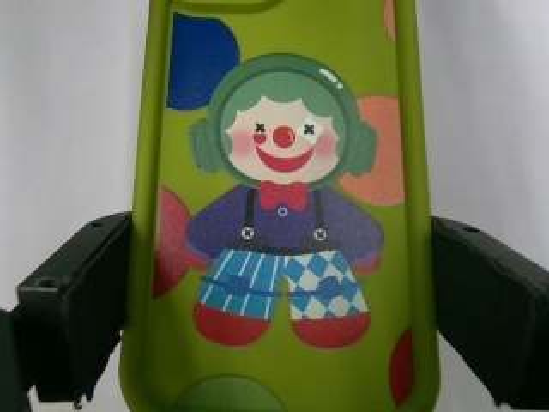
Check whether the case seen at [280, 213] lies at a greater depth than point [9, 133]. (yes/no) No
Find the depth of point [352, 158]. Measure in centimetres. 8.7 cm
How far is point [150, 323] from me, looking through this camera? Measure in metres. 0.075 m
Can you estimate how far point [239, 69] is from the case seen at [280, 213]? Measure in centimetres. 3.6 cm
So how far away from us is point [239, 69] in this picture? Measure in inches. 3.5 in
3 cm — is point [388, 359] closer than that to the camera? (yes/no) No
